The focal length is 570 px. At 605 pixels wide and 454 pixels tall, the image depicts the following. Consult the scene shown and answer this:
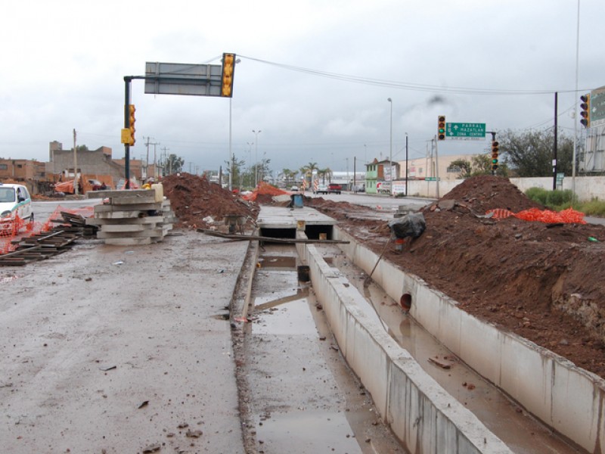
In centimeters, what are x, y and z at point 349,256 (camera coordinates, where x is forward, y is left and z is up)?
(1992, -164, -101)

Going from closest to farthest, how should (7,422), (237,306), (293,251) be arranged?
(7,422) < (237,306) < (293,251)

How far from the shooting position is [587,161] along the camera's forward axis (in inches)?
1642

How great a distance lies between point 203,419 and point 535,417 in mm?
3858

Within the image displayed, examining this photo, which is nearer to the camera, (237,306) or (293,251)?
(237,306)

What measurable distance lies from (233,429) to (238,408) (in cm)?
44

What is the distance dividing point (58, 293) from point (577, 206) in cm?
2861

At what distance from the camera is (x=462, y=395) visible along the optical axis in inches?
291

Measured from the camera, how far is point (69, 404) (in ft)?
16.9

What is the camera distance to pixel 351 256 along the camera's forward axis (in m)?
19.6

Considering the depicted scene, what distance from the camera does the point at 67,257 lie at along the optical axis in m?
13.7

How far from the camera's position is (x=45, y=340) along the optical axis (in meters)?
7.00

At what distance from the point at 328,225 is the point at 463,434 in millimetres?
21062

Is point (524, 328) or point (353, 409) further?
point (524, 328)

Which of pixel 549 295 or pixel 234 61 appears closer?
pixel 549 295

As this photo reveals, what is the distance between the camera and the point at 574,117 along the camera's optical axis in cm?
3209

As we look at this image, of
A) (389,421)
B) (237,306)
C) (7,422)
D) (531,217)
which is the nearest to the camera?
(7,422)

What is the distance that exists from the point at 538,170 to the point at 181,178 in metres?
37.0

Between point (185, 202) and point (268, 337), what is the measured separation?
47.4 ft

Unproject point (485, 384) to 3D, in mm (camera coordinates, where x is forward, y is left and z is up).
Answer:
(7727, -2458, -2122)

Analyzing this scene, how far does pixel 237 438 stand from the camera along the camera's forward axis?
15.4ft

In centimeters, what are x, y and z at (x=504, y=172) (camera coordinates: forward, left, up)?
(5791, -2032, 545)

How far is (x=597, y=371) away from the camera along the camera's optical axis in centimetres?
621
